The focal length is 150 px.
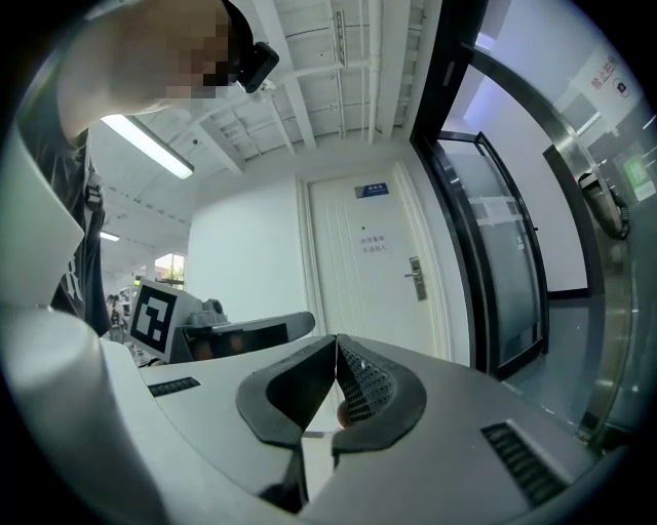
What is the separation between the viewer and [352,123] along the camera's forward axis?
128.4 centimetres

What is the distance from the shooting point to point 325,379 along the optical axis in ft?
0.278

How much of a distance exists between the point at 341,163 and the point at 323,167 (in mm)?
168

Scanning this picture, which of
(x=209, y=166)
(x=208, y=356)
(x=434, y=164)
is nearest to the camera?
(x=208, y=356)

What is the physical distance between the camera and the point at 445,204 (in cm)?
104.8

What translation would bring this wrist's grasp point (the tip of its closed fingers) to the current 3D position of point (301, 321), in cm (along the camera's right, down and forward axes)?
(-2.0, 0.5, 3.3)

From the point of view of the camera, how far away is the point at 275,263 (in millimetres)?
1203

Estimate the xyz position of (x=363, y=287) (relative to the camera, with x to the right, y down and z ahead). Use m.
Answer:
(0.245, 0.201, 1.099)

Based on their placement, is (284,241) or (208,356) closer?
(208,356)

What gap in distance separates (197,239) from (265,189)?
3.104 ft

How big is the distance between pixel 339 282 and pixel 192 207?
2014mm

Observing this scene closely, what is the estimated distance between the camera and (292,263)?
1.183 metres

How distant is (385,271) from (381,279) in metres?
0.068

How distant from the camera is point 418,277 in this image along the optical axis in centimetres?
105.2

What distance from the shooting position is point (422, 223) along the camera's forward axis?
109.1cm

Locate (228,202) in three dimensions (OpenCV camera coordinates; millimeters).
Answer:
(-1075, -609, 1415)

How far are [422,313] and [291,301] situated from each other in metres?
0.975

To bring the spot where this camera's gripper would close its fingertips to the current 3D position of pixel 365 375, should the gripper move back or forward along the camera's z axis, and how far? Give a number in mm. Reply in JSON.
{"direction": "back", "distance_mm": 39}

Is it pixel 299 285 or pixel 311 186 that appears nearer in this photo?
pixel 299 285

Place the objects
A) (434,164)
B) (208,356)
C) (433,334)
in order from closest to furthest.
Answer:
(208,356)
(433,334)
(434,164)

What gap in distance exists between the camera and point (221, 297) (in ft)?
3.989

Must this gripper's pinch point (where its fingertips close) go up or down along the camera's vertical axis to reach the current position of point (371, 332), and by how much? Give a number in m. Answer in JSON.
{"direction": "down", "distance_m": 0.468}

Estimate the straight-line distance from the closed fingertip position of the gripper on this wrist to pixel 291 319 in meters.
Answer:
0.040

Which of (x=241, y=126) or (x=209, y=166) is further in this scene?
(x=209, y=166)

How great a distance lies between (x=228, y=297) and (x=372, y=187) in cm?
158.9

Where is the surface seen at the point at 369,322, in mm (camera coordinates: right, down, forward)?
(278, 447, 1045)

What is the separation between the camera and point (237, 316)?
116.0cm
